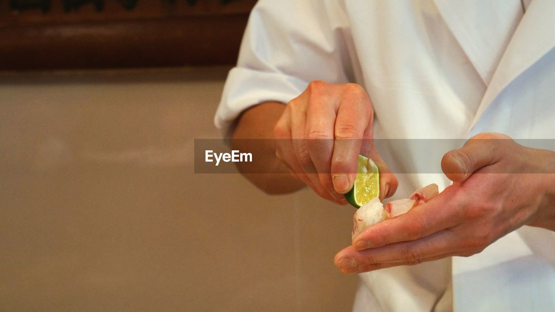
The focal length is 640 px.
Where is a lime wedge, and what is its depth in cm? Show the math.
Pixel: (364, 183)
Edges: (357, 207), (371, 159)
Size in the image = √((371 - 357)² + (207 - 159)²) = 50 px
Real size ≈ 4.1 cm
Depth = focal length × real size / size in the image = 640 × 4.1 / 50 = 52.5 cm
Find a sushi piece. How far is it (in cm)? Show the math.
Pixel: (390, 208)
Edges: (354, 222), (438, 189)
Size in the image = √((438 - 354)² + (222 - 189)²) = 90 px
Real size ≈ 6.8 cm
Depth = focal length × real size / size in the image = 640 × 6.8 / 90 = 48.4 cm
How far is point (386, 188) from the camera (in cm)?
54.9
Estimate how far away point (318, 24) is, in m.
0.68
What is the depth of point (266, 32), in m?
0.70
